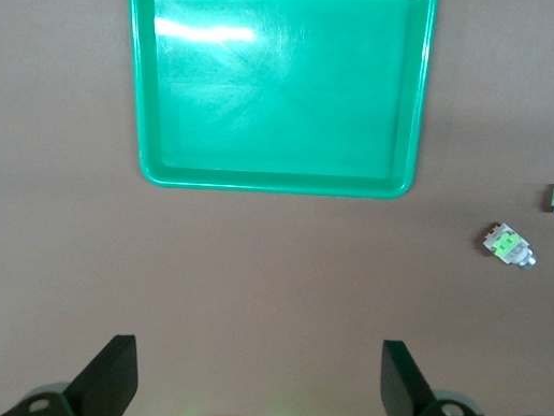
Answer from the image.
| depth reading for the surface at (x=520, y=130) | 497 mm |
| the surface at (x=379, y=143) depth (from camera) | 512 mm |
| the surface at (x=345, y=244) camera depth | 559 mm |
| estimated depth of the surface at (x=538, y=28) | 461 mm |
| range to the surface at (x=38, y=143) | 543 mm |
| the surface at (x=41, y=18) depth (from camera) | 494 mm |
